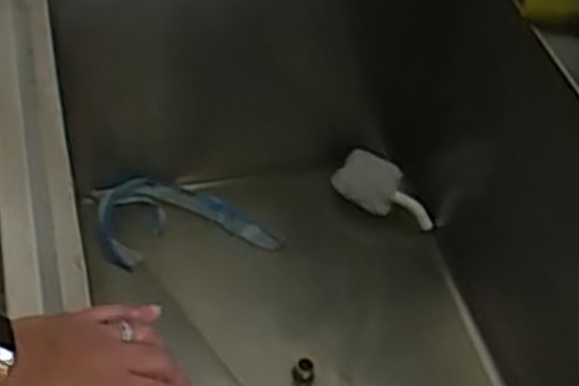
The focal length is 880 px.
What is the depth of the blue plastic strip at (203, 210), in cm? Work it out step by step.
Opposite edges: (105, 254), (269, 230)
Real span ≈ 21.2 cm
Apparent span = sqrt((269 - 105)^2 + (254 - 230)^2) = 166 px
Depth = focal length * real span / apparent span = 880 * 21.2 / 166 = 112.4 cm
